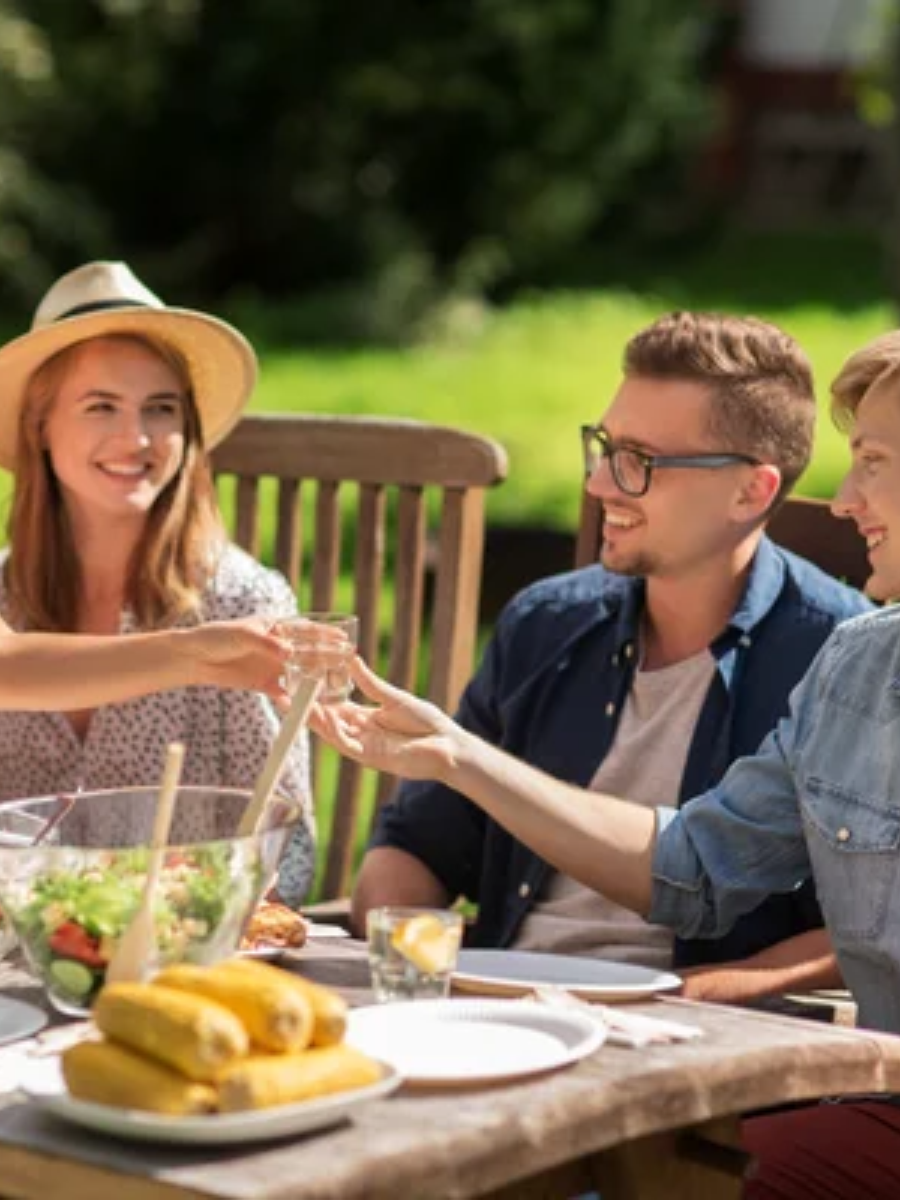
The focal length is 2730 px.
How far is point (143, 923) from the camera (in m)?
2.893
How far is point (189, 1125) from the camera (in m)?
2.564
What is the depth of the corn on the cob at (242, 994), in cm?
264.1
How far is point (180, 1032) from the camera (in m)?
2.586
